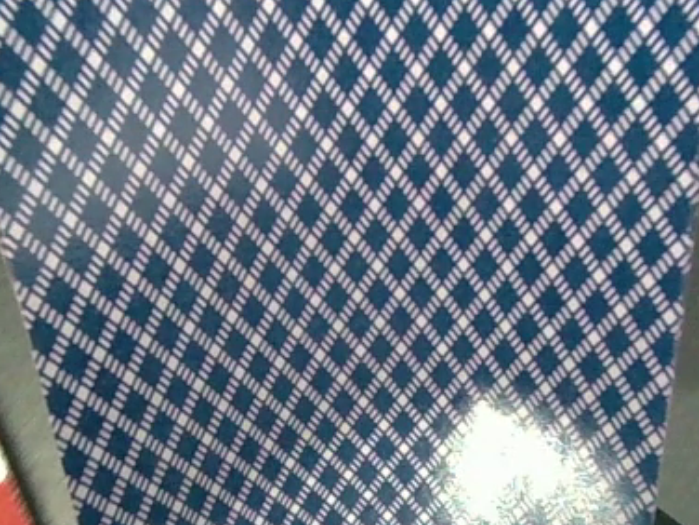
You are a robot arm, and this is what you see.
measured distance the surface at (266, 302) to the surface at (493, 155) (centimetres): 2.5
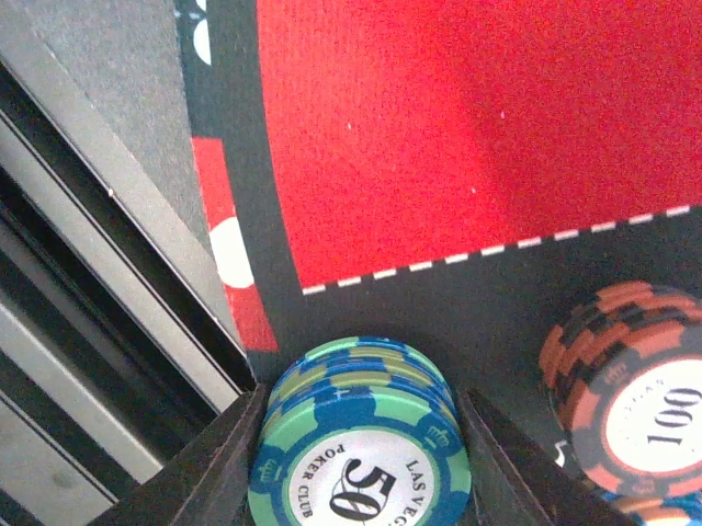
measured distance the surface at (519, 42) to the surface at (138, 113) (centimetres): 7.1
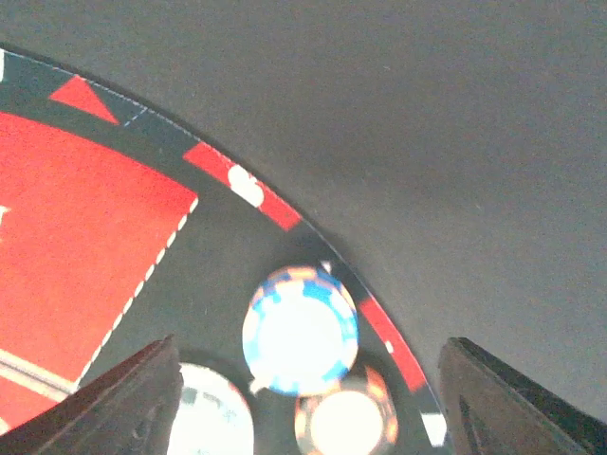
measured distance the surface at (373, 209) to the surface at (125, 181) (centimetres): 9.0
